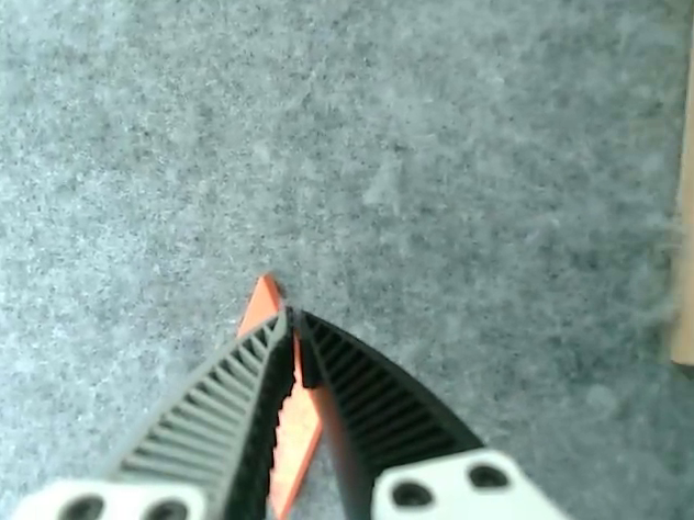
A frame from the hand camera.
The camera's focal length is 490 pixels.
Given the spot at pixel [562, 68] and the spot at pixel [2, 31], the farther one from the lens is the spot at pixel [2, 31].
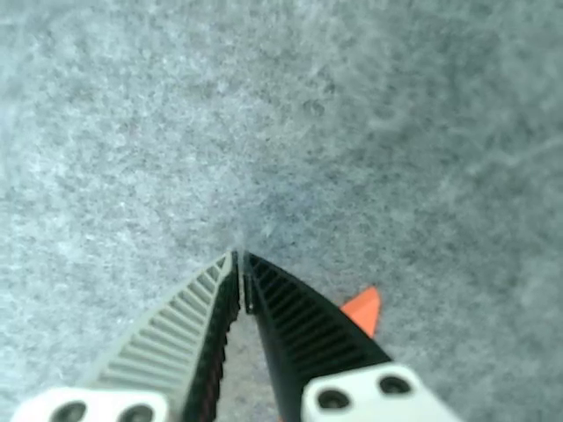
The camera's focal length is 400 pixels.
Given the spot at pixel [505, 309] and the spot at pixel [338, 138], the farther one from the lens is the spot at pixel [505, 309].
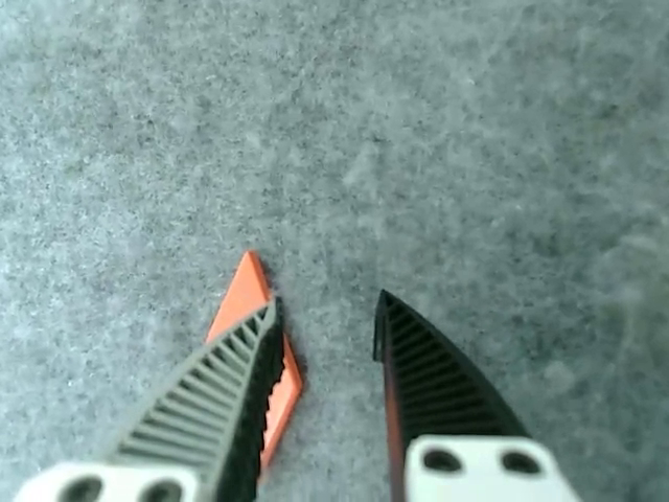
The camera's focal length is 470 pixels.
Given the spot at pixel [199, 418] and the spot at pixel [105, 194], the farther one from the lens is the spot at pixel [105, 194].
